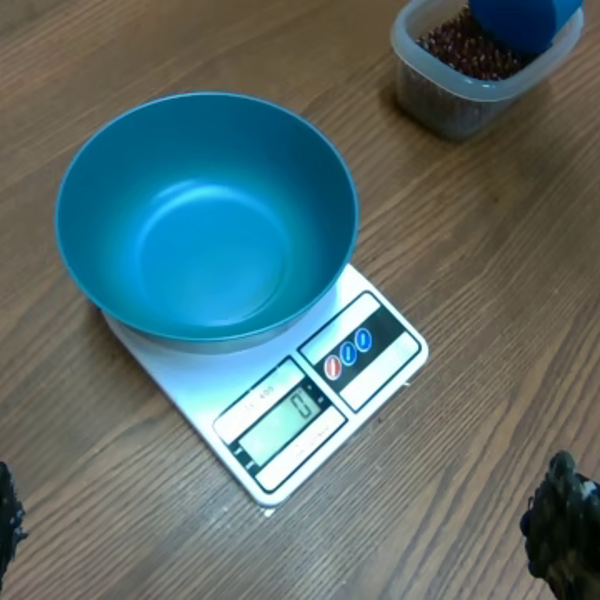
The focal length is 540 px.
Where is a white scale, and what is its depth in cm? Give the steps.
Pixel: (275, 400)
Opposite edges: (187, 419), (355, 272)
Size in the image = sqrt((355 - 187)^2 + (419 - 272)^2) = 223 px
Real size ≈ 15.0 cm
Distance from the camera = focal length * real size / size in the image = 540 * 15.0 / 223 = 36.3 cm
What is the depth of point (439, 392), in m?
0.367
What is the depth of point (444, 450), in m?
0.350
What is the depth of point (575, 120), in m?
0.492
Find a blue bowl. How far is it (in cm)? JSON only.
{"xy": [209, 202], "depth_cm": 37.5}
